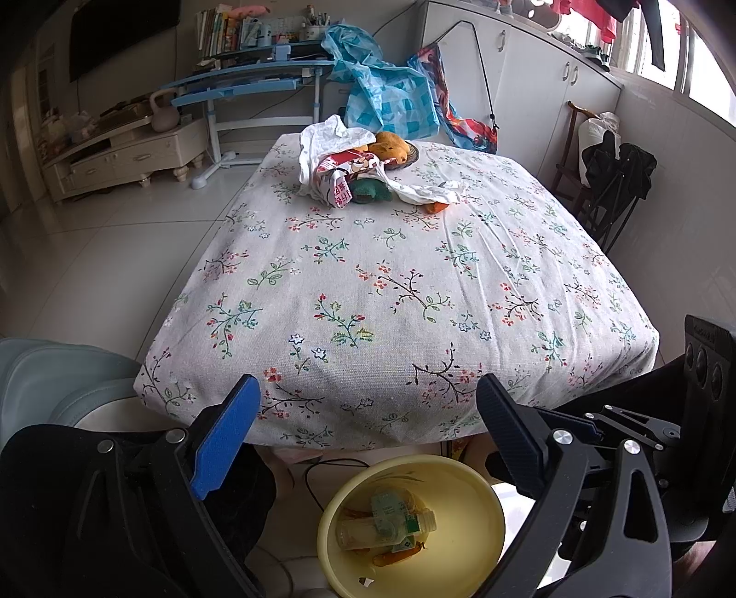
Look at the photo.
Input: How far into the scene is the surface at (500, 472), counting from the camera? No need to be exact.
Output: Approx. 11 cm
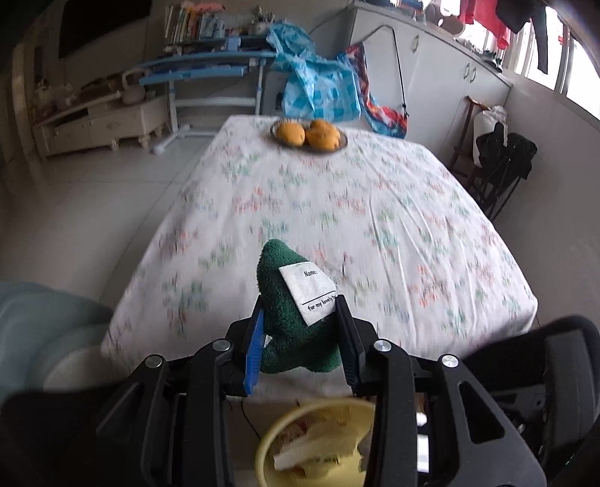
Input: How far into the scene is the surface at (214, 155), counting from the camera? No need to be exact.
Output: Approx. 32 cm
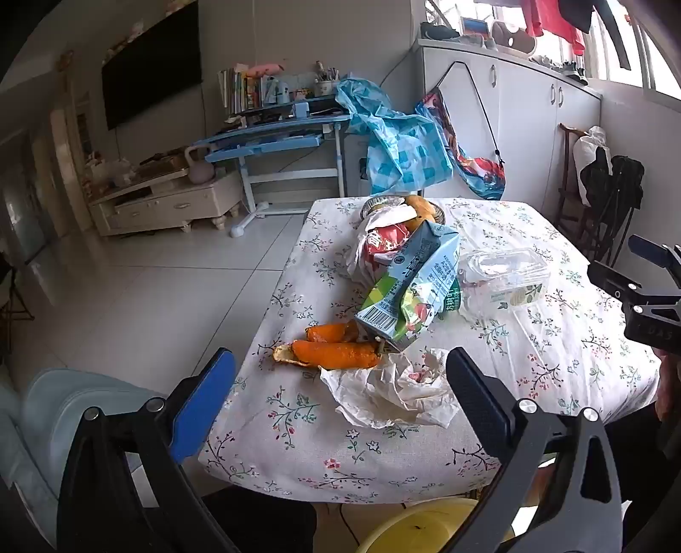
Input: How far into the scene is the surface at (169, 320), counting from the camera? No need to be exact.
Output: Approx. 90 cm
